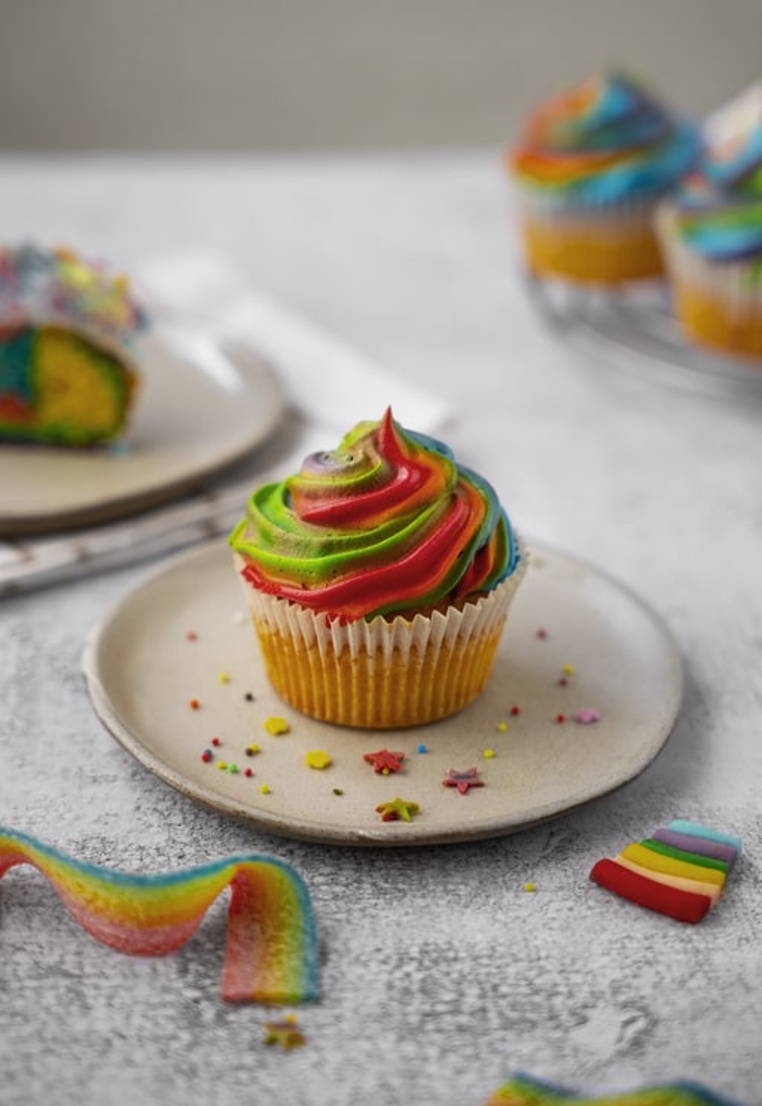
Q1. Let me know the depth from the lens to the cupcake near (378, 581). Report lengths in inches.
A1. 21.3in

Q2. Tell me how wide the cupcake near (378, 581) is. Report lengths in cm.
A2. 6.9cm

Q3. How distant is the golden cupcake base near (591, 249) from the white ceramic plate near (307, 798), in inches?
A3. 15.0in

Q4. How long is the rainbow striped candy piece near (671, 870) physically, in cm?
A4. 3.4cm

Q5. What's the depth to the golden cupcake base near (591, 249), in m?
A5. 0.854m

